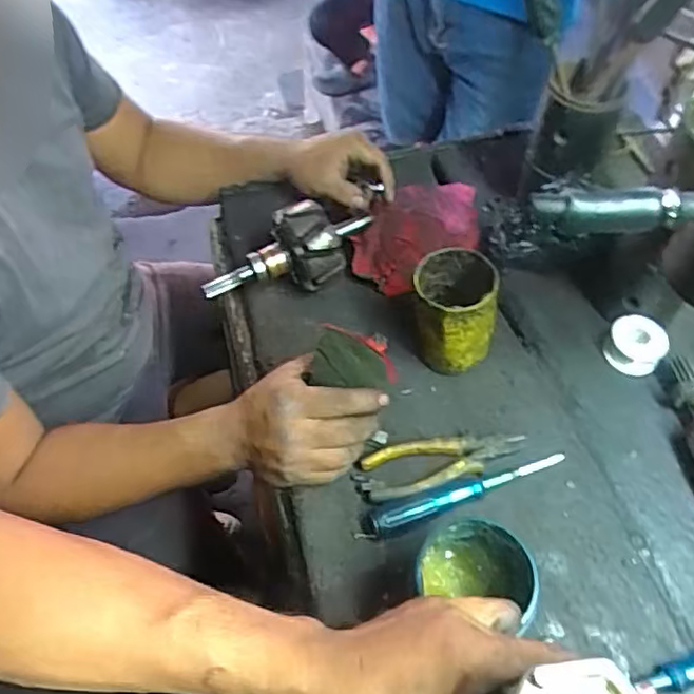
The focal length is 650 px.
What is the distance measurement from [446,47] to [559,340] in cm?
71.9

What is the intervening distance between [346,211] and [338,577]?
403 millimetres

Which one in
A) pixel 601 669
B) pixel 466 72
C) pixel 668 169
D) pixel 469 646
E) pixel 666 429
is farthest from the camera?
pixel 466 72

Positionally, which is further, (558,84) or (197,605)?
(558,84)

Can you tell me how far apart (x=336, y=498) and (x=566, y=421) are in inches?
9.30

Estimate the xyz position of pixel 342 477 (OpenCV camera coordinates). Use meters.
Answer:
(-0.004, 0.121, 0.602)

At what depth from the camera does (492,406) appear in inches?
25.35

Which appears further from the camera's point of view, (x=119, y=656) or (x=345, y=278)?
(x=345, y=278)

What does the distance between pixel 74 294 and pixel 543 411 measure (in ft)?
1.645

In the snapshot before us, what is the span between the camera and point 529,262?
0.715 metres

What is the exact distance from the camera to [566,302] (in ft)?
2.355

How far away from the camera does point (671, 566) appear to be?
0.552 m

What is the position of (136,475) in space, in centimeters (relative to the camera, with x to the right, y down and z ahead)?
(-20.1, 12.2, 61.9)

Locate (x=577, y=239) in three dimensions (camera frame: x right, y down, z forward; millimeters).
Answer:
(241, -112, 680)

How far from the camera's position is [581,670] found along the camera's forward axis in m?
0.284

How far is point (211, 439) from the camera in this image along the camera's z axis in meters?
0.608

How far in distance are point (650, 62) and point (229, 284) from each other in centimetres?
46.4

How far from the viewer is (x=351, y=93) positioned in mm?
2750

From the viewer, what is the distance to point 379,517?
0.563 metres

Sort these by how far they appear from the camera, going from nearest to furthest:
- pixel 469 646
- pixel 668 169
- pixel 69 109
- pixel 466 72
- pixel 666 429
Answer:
pixel 469 646
pixel 668 169
pixel 666 429
pixel 69 109
pixel 466 72

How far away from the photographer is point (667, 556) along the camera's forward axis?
21.91 inches

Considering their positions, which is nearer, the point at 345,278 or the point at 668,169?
the point at 668,169

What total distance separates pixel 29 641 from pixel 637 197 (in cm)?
46.6
